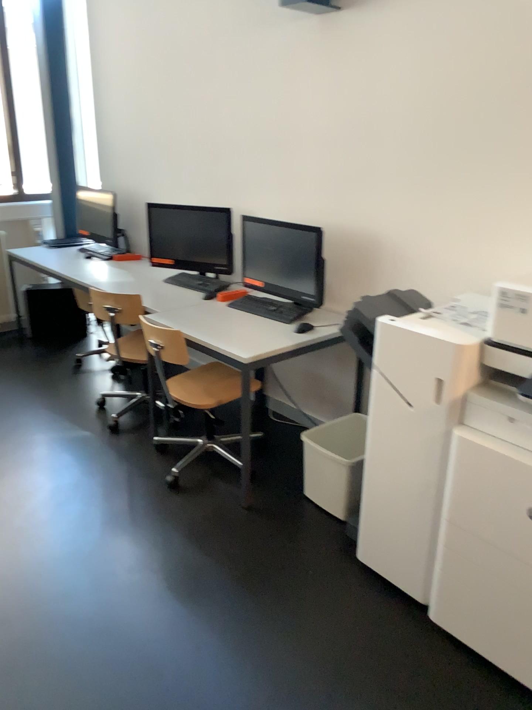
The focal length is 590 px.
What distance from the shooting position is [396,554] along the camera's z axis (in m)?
2.09

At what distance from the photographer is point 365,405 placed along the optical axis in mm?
2904

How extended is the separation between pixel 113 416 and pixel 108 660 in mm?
1719

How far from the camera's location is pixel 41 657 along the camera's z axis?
1865 millimetres

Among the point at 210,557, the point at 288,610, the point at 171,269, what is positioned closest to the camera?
the point at 288,610

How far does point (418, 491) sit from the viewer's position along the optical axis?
1948 millimetres

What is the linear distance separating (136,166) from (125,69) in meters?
0.67

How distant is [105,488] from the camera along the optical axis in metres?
2.77

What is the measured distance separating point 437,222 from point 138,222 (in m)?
2.56

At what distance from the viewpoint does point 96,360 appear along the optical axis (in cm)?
423

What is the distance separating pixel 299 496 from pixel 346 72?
6.45ft

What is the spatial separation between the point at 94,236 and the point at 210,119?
56.3 inches

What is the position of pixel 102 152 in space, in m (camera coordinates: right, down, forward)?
(-1.31, -1.57, 4.74)

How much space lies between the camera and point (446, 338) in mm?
1772

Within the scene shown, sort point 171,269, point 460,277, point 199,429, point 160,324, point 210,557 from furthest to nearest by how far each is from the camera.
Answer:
point 171,269 > point 199,429 > point 160,324 > point 460,277 > point 210,557

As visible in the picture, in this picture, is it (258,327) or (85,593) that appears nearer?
(85,593)

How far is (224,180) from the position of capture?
354cm

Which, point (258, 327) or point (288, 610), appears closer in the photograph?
point (288, 610)

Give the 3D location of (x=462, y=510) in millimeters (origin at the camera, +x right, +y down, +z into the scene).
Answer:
(603, 496, 1789)

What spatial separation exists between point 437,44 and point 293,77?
0.84 metres

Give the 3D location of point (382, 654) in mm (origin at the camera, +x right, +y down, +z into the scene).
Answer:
(379, 992, 1897)

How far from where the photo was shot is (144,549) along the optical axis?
7.76 feet

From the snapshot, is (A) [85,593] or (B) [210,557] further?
(B) [210,557]
